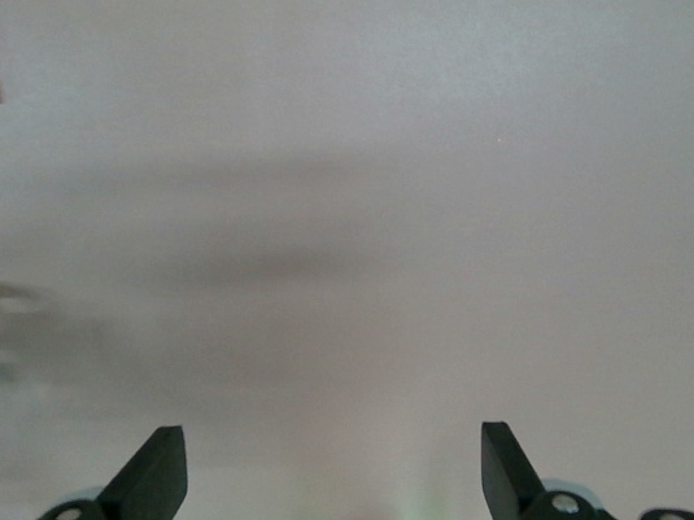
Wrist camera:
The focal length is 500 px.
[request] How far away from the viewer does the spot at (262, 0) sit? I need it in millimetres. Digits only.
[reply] 504
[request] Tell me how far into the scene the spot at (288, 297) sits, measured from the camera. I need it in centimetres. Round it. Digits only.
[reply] 60
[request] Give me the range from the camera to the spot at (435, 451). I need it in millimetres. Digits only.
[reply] 659
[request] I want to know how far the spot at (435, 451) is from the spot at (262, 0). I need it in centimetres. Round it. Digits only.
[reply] 57
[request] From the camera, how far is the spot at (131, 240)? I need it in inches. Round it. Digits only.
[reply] 23
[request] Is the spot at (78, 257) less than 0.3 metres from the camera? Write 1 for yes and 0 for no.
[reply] 0
